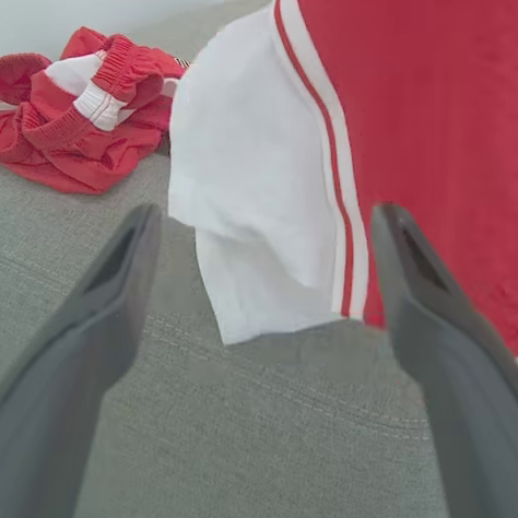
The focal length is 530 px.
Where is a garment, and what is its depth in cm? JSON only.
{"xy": [68, 116], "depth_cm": 34.5}
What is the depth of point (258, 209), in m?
0.235
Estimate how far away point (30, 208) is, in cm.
36.4
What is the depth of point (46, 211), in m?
0.363
